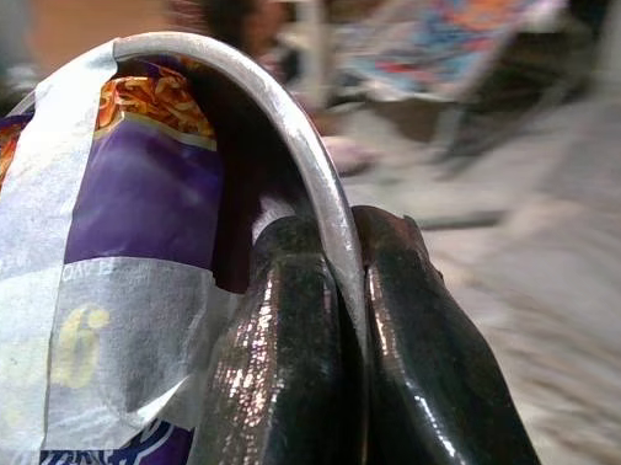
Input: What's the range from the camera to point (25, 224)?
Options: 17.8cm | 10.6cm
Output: 10.6cm
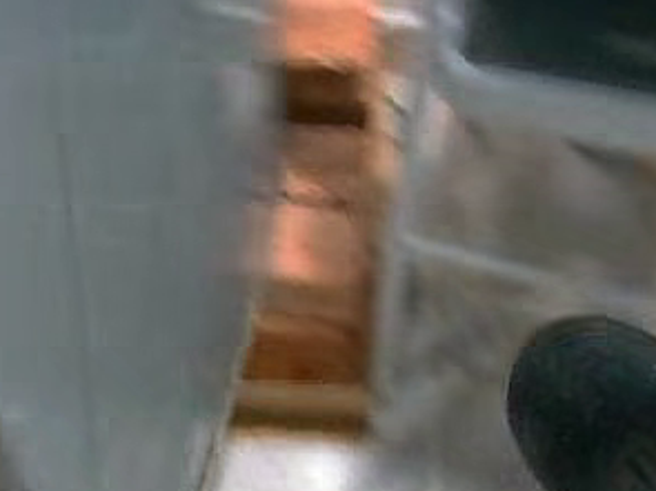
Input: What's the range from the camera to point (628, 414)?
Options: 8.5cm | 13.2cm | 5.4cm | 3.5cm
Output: 8.5cm
